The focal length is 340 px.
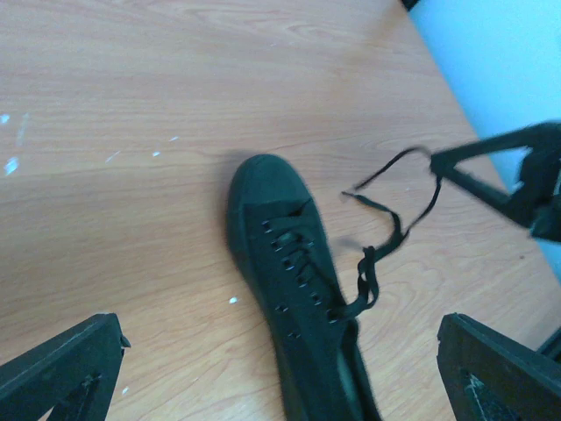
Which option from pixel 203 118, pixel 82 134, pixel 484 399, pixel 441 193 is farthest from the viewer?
pixel 441 193

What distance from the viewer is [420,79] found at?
0.60 meters

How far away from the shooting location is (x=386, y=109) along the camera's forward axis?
506mm

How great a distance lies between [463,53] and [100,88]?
691 mm

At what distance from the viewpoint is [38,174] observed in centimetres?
24.2

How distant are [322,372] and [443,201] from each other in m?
0.35

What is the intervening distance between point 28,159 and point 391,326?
0.35 m

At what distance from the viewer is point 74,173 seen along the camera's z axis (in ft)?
0.84

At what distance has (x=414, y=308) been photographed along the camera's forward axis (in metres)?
0.37

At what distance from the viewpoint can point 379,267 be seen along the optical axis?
1.214 ft

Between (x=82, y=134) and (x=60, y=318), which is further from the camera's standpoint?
(x=82, y=134)

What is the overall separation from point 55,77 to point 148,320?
211 mm

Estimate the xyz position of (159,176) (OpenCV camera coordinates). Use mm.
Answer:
(-99, -30, 288)

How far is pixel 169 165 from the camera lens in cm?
29.6

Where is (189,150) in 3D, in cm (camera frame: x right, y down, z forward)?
(-8.0, -5.6, 31.2)

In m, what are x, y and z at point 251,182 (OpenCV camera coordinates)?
(-0.021, -0.024, 0.280)

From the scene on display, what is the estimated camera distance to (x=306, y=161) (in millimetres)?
380

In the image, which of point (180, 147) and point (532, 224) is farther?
point (180, 147)

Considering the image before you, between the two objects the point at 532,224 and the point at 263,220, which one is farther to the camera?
the point at 263,220

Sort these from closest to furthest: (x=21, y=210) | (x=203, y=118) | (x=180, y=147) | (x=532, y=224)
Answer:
(x=532, y=224), (x=21, y=210), (x=180, y=147), (x=203, y=118)

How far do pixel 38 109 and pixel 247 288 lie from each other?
215 mm

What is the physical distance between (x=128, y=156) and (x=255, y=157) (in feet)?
0.34

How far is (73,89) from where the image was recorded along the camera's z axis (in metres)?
0.28
